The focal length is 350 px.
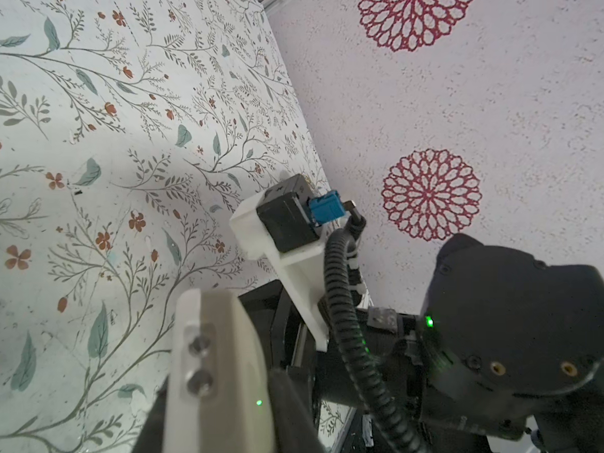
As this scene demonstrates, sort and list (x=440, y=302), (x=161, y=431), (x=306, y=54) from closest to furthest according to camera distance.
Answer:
(x=161, y=431) → (x=440, y=302) → (x=306, y=54)

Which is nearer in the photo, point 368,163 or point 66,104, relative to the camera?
point 66,104

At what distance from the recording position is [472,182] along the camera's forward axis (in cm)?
73.1

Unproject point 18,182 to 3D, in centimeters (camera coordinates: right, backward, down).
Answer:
(-17.1, -17.8, -2.4)

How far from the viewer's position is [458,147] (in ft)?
2.394

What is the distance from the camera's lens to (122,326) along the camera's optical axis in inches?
8.70

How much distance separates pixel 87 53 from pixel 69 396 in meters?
0.242

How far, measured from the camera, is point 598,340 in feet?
0.508

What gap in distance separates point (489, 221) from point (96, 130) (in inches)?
27.51

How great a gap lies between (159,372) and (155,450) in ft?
0.669

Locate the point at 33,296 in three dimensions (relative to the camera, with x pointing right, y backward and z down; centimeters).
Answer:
(-15.1, -17.3, 3.8)

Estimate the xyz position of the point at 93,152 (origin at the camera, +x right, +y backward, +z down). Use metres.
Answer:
(-0.158, -0.233, -0.052)

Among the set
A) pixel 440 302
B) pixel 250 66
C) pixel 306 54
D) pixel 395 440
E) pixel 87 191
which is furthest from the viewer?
pixel 306 54

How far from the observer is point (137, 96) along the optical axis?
0.294m

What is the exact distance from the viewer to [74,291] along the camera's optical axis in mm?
196

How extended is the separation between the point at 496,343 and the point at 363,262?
66.5cm

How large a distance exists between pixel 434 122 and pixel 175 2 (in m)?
0.534

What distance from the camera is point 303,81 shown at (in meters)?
0.806

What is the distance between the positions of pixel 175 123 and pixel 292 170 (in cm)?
27.5

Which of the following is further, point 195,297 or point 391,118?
point 391,118

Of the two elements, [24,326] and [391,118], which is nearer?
[24,326]

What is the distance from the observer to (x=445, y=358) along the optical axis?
164 millimetres

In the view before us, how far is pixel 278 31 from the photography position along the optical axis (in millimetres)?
809
